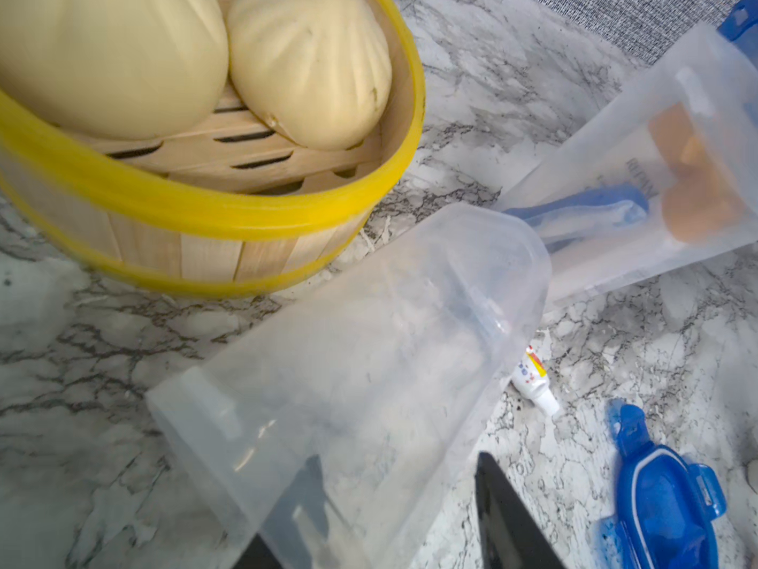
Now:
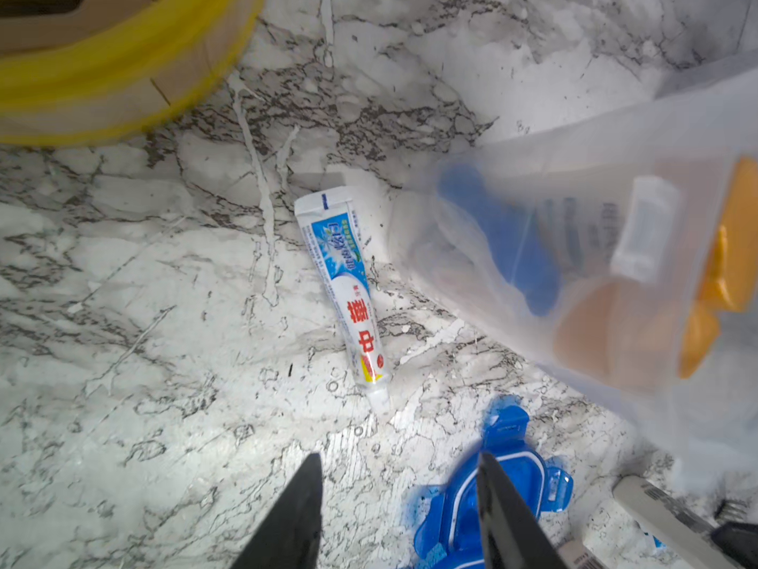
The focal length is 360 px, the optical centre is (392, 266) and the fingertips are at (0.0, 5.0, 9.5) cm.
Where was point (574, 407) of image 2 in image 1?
[667, 399]
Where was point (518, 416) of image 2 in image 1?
[634, 414]
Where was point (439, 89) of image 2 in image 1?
[461, 177]
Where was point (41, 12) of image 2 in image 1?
[283, 192]
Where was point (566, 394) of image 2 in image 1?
[655, 387]
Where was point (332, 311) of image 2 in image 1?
[459, 350]
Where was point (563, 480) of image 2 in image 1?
[706, 474]
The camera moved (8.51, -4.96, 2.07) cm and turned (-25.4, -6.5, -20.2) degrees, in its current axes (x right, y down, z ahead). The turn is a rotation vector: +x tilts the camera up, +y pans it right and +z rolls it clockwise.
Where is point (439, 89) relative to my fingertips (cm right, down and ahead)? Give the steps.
Same point in image 1: (461, 177)
Lens distortion: small
With the camera's turn undone = (461, 177) rotated by (25.4, 6.5, 20.2) degrees = (593, 18)
Parallax in x = 593 - 439 = 154 px
Pixels from centre = 593 - 392 = 201 px
Depth = (focal length × move right - pixels from centre × move ahead) / parallax = (360 × 8.51 - 201 × 2.07) / 154 = (3063.6 - 416.07) / 154 = 2647.53 / 154 = 17.2 cm
Right of the camera ≈ 2.3 cm
Down from the camera ≈ -7.9 cm
From the fingertips = (right, down, depth) - fingertips = (2.3, -7.9, 17.2) - (0.0, 5.0, 9.5) = (2.3, -12.9, 7.7) cm
Between the fingers? no
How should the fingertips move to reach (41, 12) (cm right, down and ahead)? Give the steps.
Same point in image 1: (283, 192)
Lens distortion: small
With the camera's turn undone = (283, 192) rotated by (25.4, 6.5, 20.2) degrees = (376, -34)
Parallax in x = 376 - 41 = 335 px
Pixels from centre = 376 - 392 = -16 px
Depth = (focal length × move right - pixels from centre × move ahead) / parallax = (360 × 8.51 - (-16) × 2.07) / 335 = (3063.6 - (-33.12)) / 335 = 3096.72 / 335 = 9.2 cm
Right of the camera ≈ -9.0 cm
Down from the camera ≈ -6.1 cm
From the fingertips = (right, down, depth) - fingertips = (-9.0, -6.1, 9.2) - (0.0, 5.0, 9.5) = (-9.0, -11.1, -0.3) cm
Between the fingers? no
